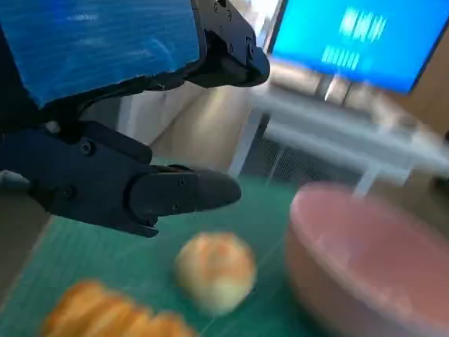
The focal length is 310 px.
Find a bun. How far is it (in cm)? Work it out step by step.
Location: (215, 270)
Edge pixels: (187, 241), (244, 298)
Span in the image = sqrt((244 - 187)^2 + (298 - 241)^2) = 81 px
Physical span ≈ 7.7 cm
Distance from the camera = focal length * physical span / span in the image = 310 * 7.7 / 81 = 29.5 cm
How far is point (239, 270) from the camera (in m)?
0.291
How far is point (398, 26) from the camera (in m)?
0.937
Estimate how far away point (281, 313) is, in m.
0.308
